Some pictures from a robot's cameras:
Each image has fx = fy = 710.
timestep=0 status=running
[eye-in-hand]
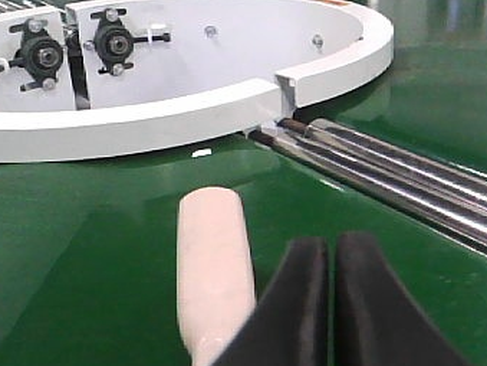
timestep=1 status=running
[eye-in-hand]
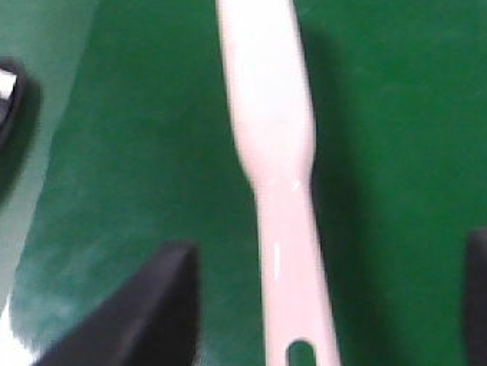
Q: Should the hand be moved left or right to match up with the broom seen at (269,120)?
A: left
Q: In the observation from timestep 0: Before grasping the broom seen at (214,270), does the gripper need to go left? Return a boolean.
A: true
